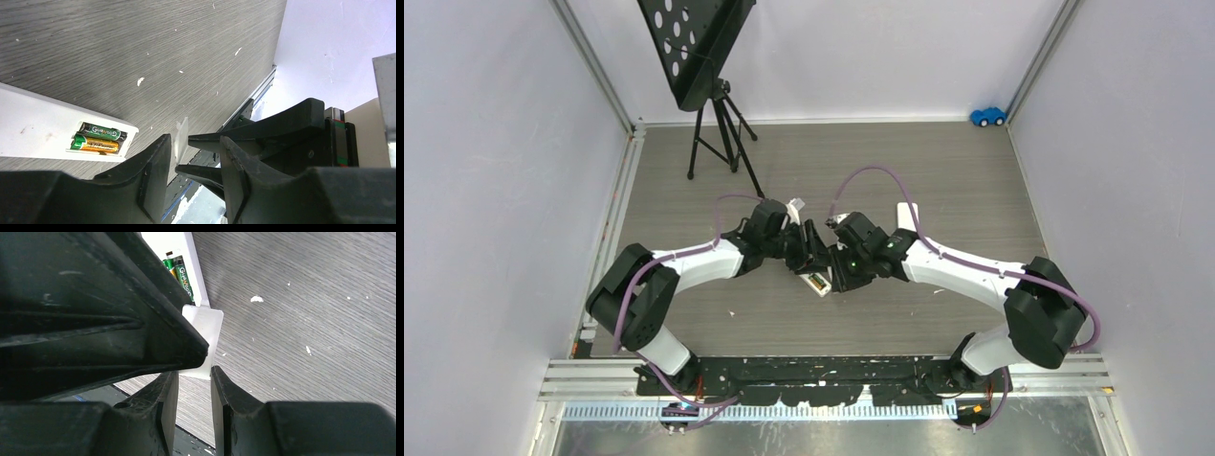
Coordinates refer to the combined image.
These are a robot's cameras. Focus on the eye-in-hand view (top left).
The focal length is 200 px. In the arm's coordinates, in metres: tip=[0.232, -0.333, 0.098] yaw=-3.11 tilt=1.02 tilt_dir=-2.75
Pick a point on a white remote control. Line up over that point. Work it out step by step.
White remote control: pixel (33, 128)
Spot straight below the gripper: (120, 105)
Error right in the image ≈ -0.070 m
Error up in the image ≈ 0.026 m (measured in the arm's xy plane; from this camera angle, the point appears below the landing spot)
Image right, in the arm's axes = (cos(yaw), sin(yaw)) = (cos(-3.11), sin(-3.11)) = (-1.000, -0.032)
Image up, in the arm's axes = (-sin(yaw), cos(yaw)) = (0.032, -1.000)
Move = error right · image right + error up · image up = -0.070 · (-1.000, -0.032) + 0.026 · (0.032, -1.000) = (0.071, -0.024) m
New position = tip + move = (0.232, -0.333) + (0.071, -0.024) = (0.303, -0.357) m
Distance to move = √(0.071² + (-0.024)²) = 0.075 m
Already lined up (within 0.02 m)? 0.075 ≥ 0.02, so no
